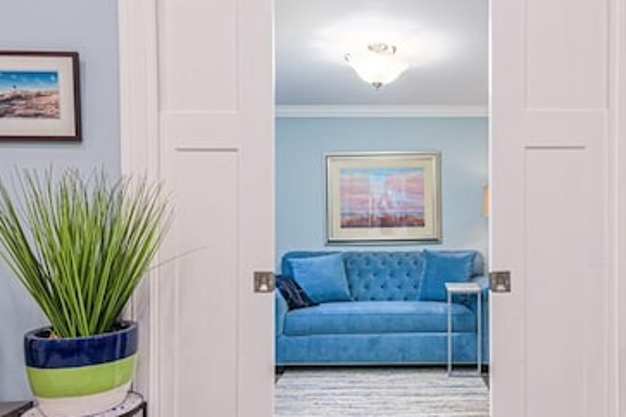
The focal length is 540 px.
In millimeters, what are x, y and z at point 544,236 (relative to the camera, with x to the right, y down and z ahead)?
(788, 96, 1722)

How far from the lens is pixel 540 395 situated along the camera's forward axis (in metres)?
1.70

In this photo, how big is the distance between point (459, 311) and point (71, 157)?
335 centimetres

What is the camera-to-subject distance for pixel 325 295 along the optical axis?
4994 mm

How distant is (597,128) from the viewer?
1696 millimetres

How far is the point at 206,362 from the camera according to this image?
187 cm

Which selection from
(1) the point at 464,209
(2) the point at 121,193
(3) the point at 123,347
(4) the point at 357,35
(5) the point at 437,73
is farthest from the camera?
(1) the point at 464,209

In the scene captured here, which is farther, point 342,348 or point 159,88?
point 342,348

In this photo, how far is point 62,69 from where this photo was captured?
189 cm

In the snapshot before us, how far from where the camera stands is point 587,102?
5.61 feet

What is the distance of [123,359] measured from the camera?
5.03ft

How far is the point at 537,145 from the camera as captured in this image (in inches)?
68.2

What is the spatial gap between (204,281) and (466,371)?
2993 millimetres

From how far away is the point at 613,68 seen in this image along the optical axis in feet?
5.51

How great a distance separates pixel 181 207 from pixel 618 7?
160 cm

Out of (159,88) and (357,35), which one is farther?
(357,35)

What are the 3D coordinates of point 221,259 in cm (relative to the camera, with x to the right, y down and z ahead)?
(-30, 17, 188)

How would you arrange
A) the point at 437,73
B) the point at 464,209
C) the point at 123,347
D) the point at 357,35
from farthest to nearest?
the point at 464,209 > the point at 437,73 > the point at 357,35 > the point at 123,347

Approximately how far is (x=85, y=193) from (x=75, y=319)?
1.39 feet

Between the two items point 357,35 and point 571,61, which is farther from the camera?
point 357,35

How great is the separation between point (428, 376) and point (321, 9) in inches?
109

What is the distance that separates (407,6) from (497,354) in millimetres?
2128

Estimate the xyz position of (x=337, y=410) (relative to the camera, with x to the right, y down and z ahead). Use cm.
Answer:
(17, 131, 342)
